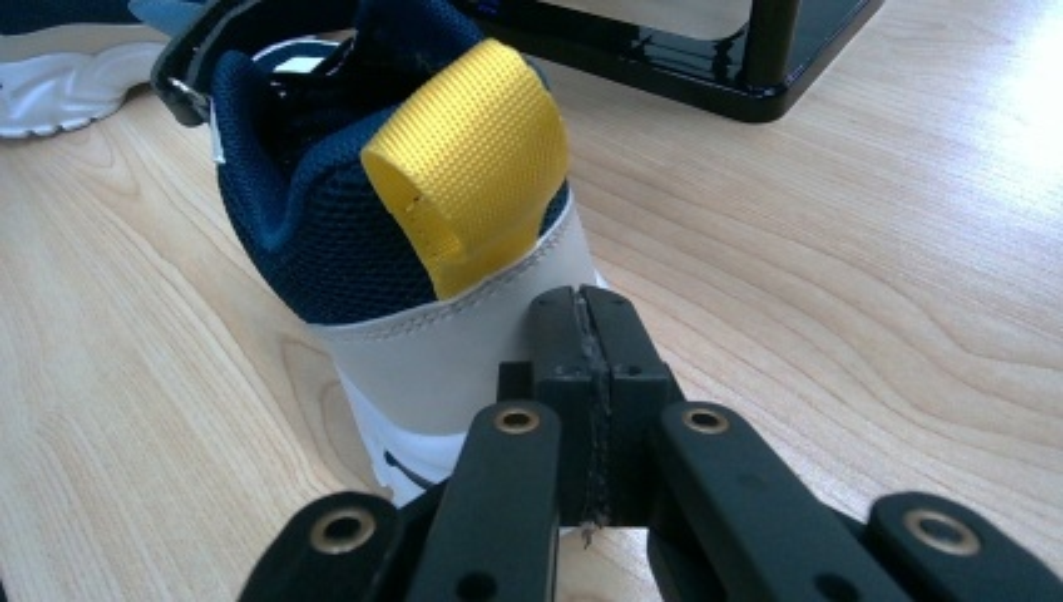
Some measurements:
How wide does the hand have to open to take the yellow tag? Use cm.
3.0
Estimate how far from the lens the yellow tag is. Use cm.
7.9
